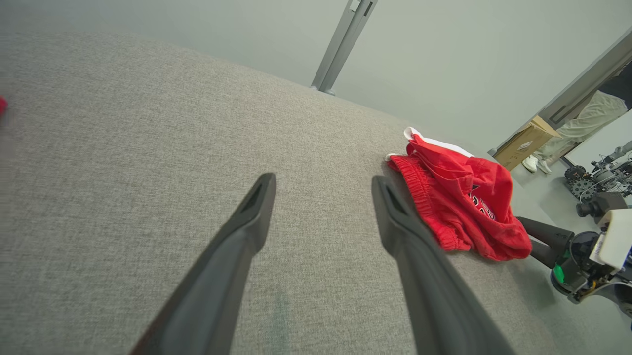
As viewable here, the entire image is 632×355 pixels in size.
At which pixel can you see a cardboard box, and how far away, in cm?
(526, 143), 108.7 cm

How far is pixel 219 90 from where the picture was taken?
25.5 centimetres

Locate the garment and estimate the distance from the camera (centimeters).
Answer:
(458, 202), 26.3 centimeters

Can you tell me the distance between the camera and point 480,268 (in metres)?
0.246

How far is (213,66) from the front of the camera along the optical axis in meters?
0.287

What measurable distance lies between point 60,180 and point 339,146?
0.231 meters

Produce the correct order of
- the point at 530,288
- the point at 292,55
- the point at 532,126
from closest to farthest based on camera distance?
the point at 530,288
the point at 292,55
the point at 532,126

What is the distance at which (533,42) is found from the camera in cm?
71.0

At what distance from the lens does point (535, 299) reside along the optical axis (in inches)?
10.23

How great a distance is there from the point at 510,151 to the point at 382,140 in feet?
3.713

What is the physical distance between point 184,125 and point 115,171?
0.064 m

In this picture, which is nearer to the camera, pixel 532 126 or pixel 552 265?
pixel 552 265

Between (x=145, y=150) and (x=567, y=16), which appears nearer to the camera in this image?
(x=145, y=150)

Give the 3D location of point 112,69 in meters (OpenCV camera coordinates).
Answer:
(-0.180, -0.090, 0.206)

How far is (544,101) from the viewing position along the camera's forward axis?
2.969ft

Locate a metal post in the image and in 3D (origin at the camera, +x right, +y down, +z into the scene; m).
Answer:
(343,44), at (0.075, -0.338, 0.639)

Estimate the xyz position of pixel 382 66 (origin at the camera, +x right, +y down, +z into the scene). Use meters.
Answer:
(0.196, -0.305, 0.704)

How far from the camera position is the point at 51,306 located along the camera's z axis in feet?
0.327

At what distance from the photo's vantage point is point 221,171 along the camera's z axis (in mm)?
185

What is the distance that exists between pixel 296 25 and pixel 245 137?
0.480 meters
